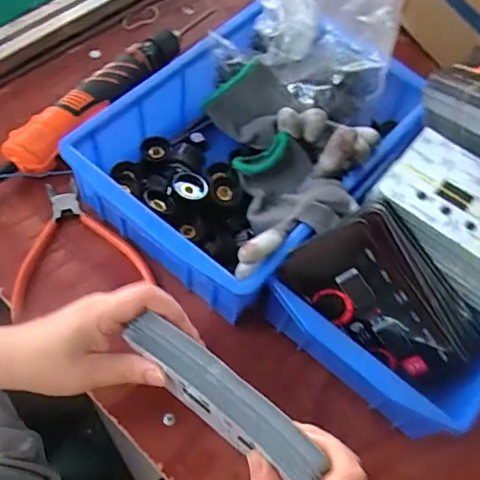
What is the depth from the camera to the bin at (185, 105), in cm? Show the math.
Edge pixels: (402, 66), (184, 286)
Real size across the line of sight ~ 28.4 cm
Size in pixels = sqrt((402 - 184)**2 + (286 - 66)**2) = 310 px
Focal length ~ 500 px
Distance from the camera = focal length * real size / size in pixels = 500 * 28.4 / 310 = 45.8 cm
